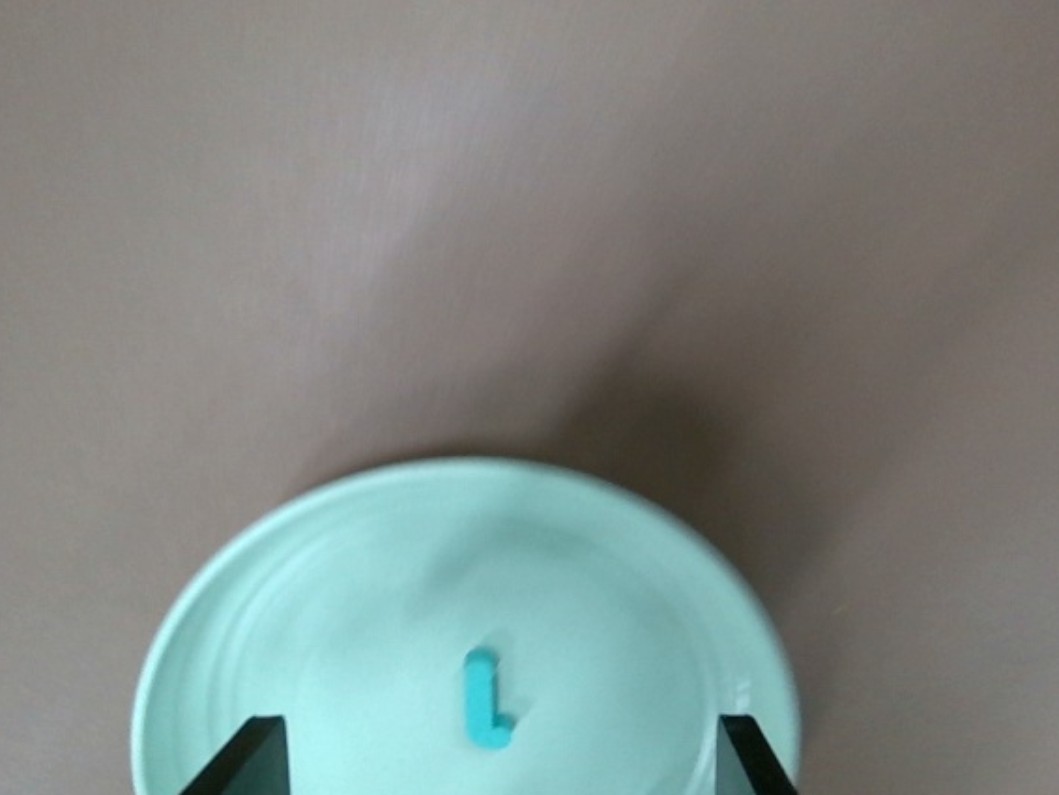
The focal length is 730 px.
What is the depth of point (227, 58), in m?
0.18
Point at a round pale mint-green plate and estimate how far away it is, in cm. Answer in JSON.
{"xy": [339, 618], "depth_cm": 21.8}
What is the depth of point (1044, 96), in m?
0.20
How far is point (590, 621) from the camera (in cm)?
22.3
